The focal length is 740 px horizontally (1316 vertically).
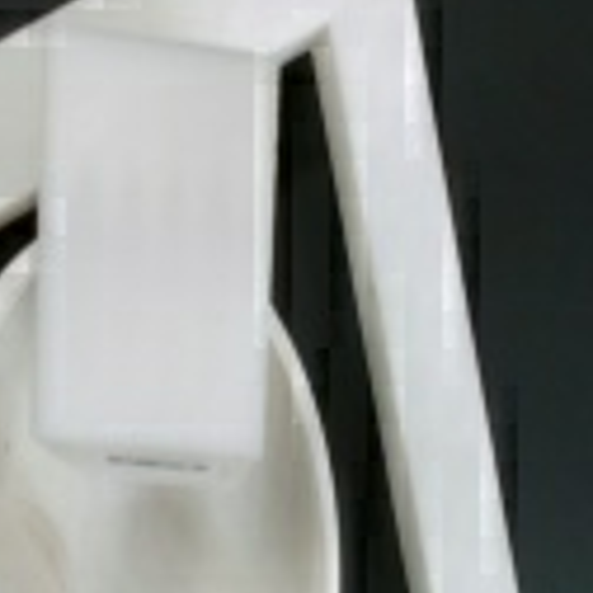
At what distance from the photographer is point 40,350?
4.46 inches

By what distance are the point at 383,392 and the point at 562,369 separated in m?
0.059

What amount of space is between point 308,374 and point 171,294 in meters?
0.100

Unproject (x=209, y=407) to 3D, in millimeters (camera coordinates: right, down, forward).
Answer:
(-13, 10, 113)

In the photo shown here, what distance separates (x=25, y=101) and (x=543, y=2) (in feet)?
0.461

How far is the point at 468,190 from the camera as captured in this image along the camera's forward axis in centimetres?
21.2

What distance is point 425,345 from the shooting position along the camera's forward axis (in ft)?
0.595

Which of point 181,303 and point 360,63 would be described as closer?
point 181,303

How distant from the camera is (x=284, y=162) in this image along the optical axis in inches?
8.11

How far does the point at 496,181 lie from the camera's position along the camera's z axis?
21.3cm

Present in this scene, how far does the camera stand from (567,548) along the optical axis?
0.220 metres

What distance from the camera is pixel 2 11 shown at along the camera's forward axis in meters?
0.194

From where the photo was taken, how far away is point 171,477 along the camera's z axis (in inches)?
7.67

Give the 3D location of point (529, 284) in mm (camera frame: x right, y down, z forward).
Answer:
(66, -2, 216)

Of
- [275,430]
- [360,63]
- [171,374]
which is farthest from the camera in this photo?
[275,430]

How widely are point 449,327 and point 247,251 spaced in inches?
3.23

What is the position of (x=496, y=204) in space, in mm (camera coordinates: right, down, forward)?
(56, -15, 214)

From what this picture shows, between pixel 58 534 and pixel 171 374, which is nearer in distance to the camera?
pixel 171 374

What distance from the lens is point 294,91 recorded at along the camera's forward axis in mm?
205

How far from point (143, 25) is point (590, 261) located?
132mm

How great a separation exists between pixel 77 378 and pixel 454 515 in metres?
0.104

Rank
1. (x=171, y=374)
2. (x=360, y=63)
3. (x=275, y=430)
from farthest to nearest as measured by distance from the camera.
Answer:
(x=275, y=430) → (x=360, y=63) → (x=171, y=374)

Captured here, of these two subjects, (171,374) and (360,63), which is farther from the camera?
(360,63)
